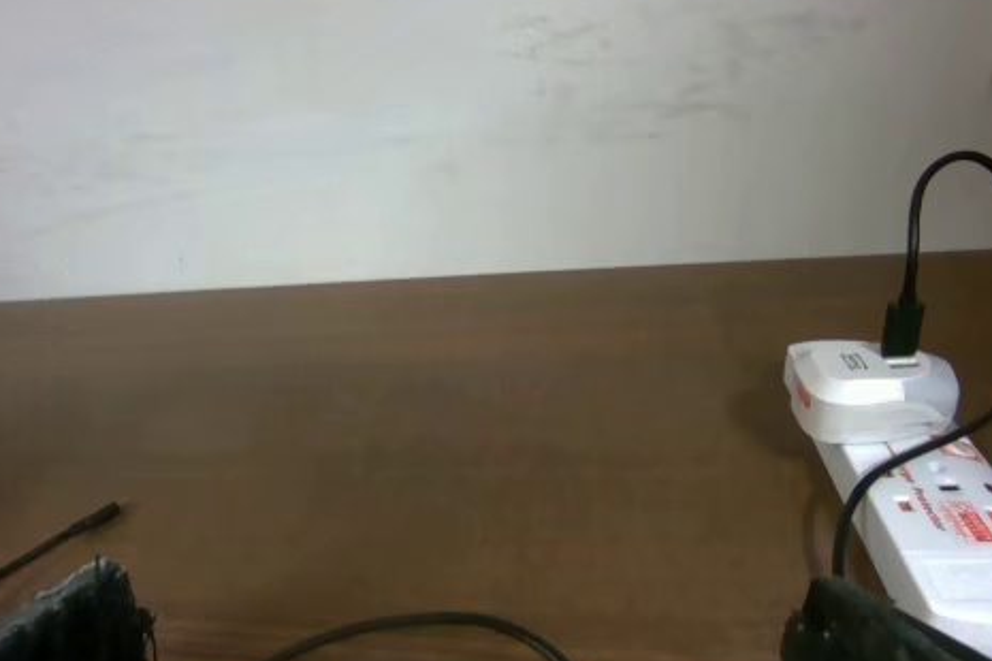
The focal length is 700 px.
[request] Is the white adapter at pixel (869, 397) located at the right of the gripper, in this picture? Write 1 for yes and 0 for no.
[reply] 1
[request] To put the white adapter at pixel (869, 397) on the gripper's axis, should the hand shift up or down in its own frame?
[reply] down
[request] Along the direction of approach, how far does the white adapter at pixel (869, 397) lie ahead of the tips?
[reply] about 0.218 m
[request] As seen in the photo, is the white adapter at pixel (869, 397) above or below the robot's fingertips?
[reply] above
